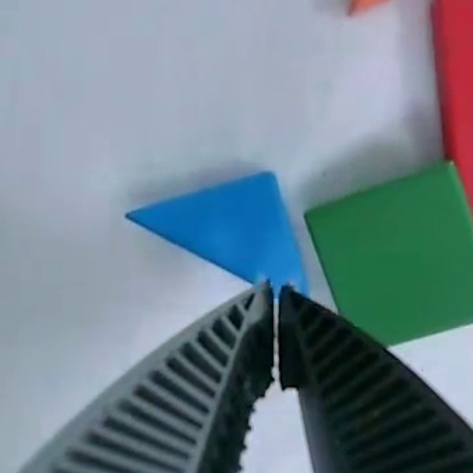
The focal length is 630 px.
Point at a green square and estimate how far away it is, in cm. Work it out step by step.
Location: (405, 253)
Edges: (377, 184), (430, 334)
Apparent size = √((430 - 377)² + (334 - 184)²) = 159 px
True size ≈ 3.4 cm
Depth = focal length × true size / apparent size = 630 × 3.4 / 159 = 13.5 cm
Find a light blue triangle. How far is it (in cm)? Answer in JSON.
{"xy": [229, 228], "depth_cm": 13.4}
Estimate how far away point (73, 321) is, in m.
0.14
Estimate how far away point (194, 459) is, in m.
0.09
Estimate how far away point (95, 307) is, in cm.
14.2
